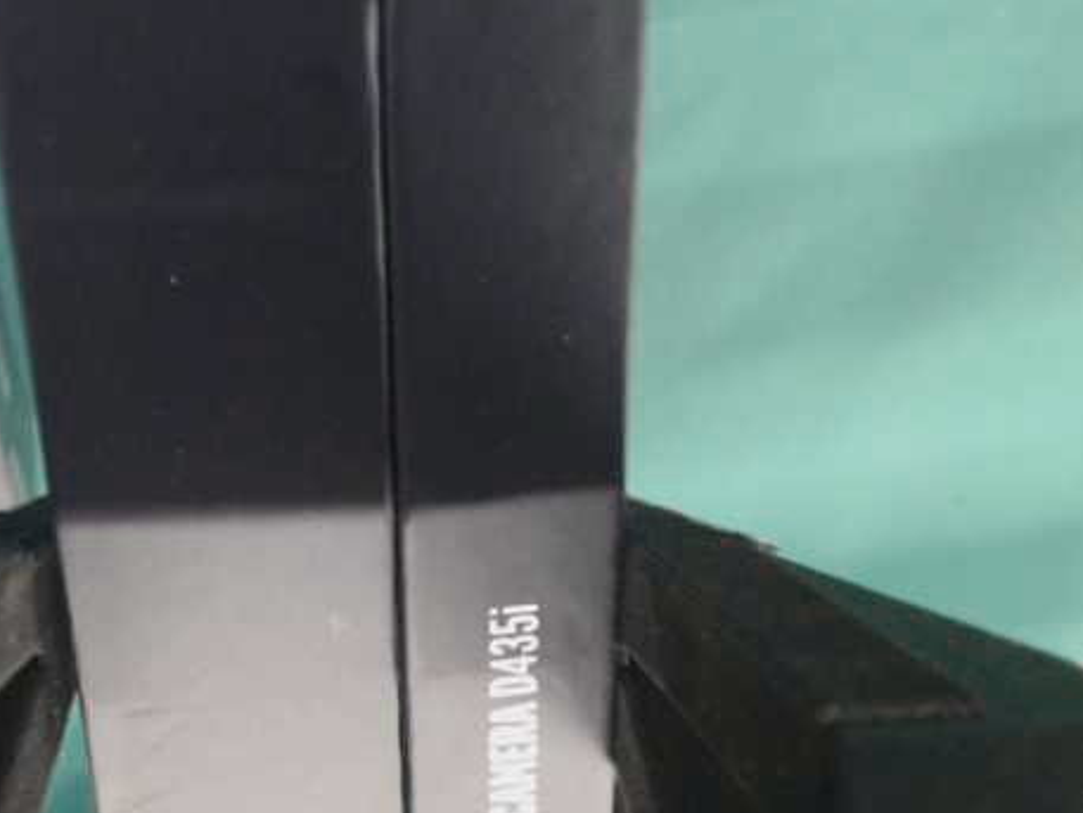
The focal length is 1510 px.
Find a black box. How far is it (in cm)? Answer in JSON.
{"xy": [181, 46], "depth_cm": 11.1}
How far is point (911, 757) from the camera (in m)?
0.09
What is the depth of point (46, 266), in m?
0.12
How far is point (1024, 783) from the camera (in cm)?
8.8
